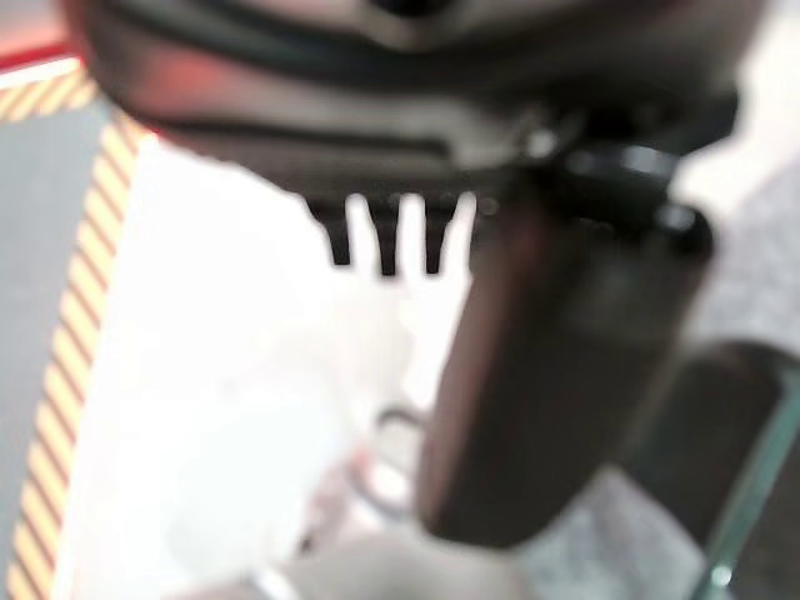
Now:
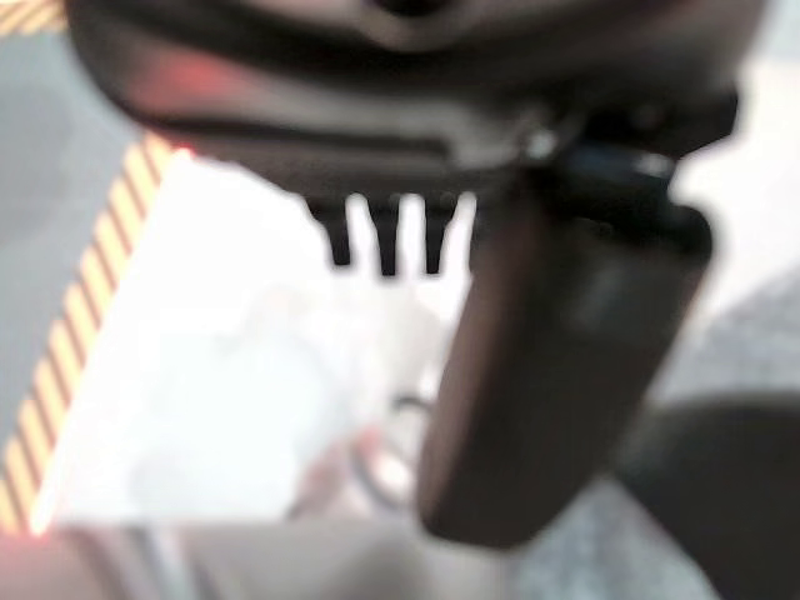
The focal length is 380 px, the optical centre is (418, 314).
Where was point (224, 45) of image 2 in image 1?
on the gripper
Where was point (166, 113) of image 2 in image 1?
on the gripper
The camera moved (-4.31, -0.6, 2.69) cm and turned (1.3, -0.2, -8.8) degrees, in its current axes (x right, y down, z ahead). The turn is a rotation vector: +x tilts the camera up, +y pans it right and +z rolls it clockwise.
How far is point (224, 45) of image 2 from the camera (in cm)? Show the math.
Same point in image 1: it moves with the camera, so can't triangulate
Depth ≈ 3.6 cm
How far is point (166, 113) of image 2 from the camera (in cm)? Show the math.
Same point in image 1: it moves with the camera, so can't triangulate
Depth ≈ 4.5 cm
